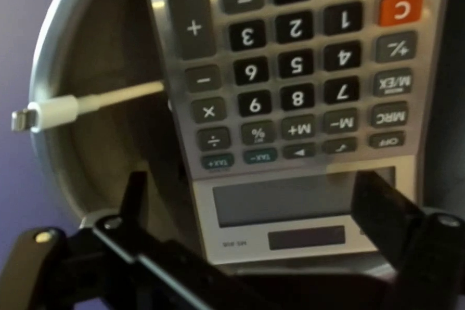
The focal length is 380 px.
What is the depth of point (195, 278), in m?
0.085
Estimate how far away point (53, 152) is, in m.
0.156
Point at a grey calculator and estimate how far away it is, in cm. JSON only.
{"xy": [295, 73], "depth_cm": 14.8}
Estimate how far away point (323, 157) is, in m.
0.168
